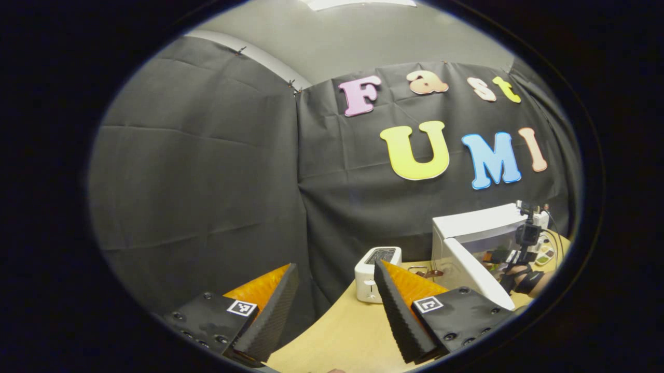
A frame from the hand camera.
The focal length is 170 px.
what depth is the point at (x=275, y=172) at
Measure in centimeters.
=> 79.6 cm
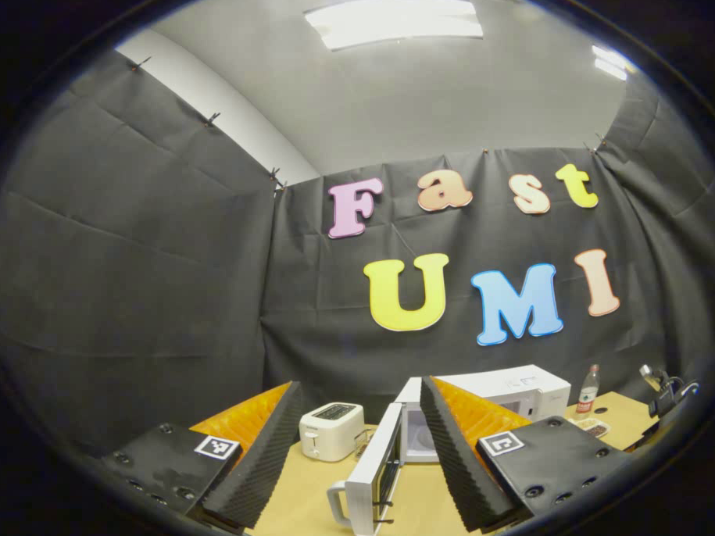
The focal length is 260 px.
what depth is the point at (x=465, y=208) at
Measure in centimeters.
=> 102.2 cm
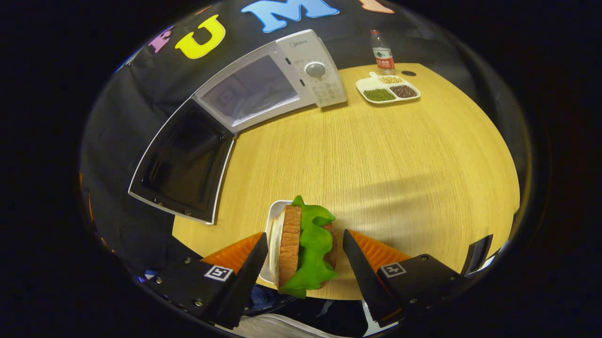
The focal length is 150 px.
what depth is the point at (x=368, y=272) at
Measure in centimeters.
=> 7.4 cm
